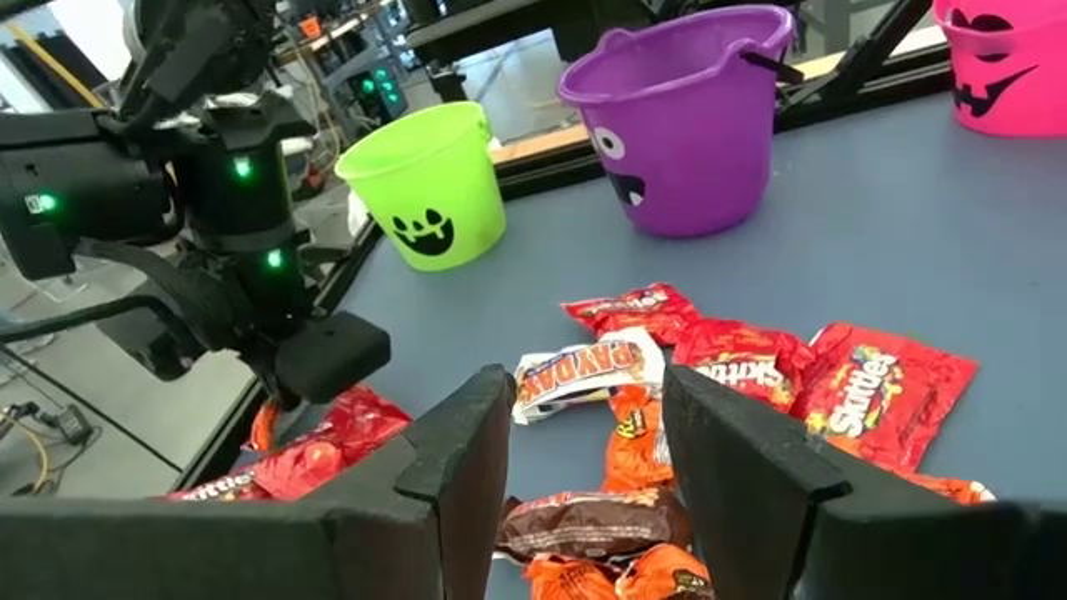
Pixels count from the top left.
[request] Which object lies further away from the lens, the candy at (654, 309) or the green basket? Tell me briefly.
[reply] I think the green basket.
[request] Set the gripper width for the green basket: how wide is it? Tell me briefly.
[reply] I'd say 115 mm.
